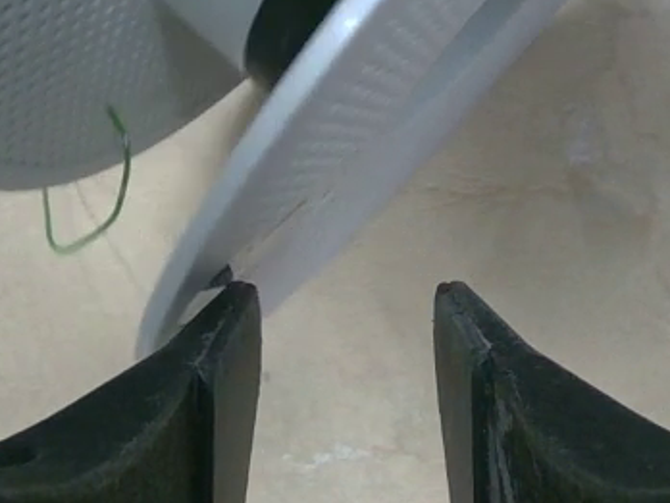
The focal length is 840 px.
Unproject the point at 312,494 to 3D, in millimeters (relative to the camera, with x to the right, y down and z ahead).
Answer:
(-7, 82, 289)

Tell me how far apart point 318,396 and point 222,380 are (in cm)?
18.7

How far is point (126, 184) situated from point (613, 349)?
0.577 feet

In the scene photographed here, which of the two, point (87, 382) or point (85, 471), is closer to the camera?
point (85, 471)

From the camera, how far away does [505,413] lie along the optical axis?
0.288 feet

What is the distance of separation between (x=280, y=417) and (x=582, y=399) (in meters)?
0.207

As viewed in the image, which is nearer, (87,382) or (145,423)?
(145,423)

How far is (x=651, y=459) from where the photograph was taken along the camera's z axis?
7.2cm

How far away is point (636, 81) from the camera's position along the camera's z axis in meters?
0.274

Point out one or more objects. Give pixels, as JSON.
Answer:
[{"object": "cable", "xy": [93, 234]}]

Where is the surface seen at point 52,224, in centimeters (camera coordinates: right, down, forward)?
(-10.1, -1.0, 30.0)

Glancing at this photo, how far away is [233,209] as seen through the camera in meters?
0.110

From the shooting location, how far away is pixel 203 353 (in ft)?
0.348

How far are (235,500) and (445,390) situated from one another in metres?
0.037

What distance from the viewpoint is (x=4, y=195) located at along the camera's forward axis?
303mm

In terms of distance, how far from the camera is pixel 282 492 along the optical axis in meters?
0.290

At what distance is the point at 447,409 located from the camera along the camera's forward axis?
0.134m

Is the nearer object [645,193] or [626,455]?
[626,455]
